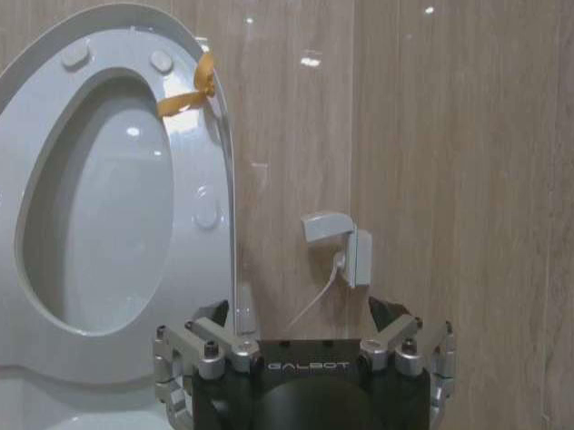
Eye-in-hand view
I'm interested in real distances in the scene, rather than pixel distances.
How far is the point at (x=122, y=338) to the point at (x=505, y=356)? Approx. 45.1 centimetres.
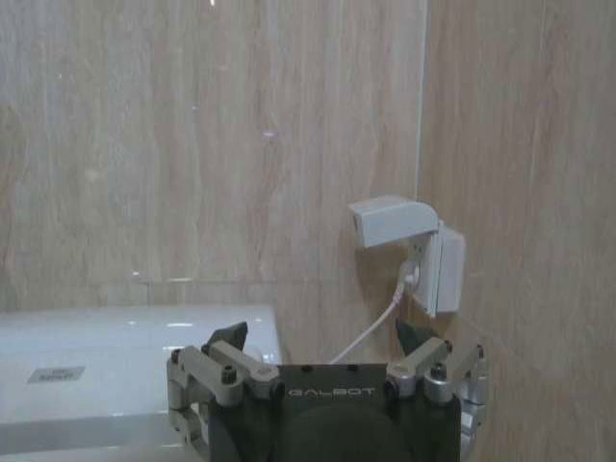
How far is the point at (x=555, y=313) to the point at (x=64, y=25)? Approx. 69.3 centimetres.
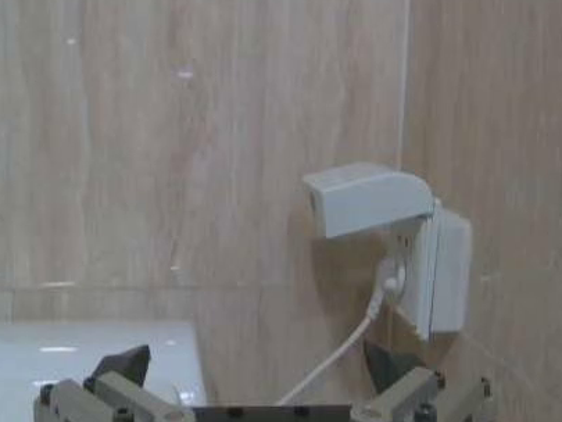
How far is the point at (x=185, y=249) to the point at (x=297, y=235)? Approx. 13.3 centimetres.
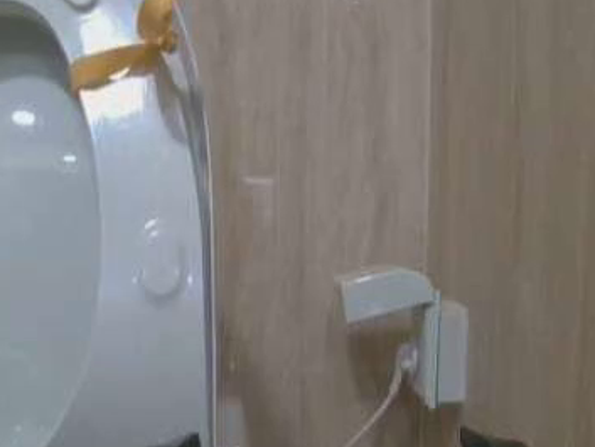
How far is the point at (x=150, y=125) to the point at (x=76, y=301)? Approx. 13.2 centimetres.
